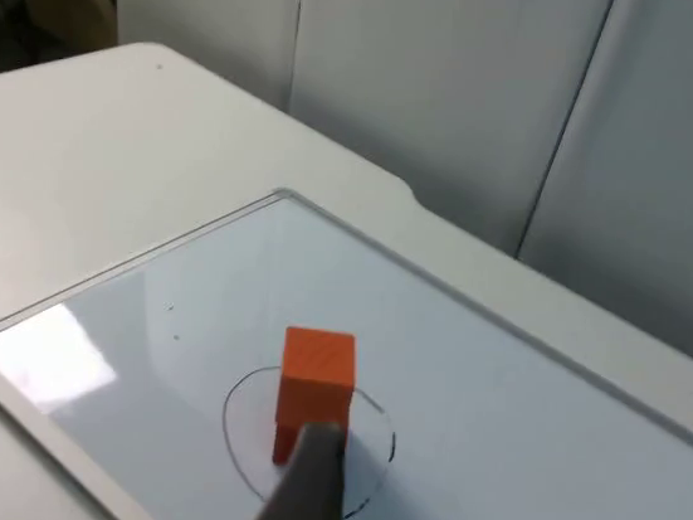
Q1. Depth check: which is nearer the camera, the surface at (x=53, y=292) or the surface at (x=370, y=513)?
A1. The surface at (x=370, y=513)

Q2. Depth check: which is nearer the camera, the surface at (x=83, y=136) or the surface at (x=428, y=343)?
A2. The surface at (x=428, y=343)

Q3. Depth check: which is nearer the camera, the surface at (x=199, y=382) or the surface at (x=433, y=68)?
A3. The surface at (x=199, y=382)

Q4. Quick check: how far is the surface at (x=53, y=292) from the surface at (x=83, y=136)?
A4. Roughly 28.3 centimetres

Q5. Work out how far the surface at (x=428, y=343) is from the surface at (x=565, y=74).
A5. Roughly 31.3 centimetres

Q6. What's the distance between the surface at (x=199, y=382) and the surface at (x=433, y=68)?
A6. Roughly 47.5 centimetres

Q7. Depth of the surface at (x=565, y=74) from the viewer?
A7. Roughly 78.4 centimetres

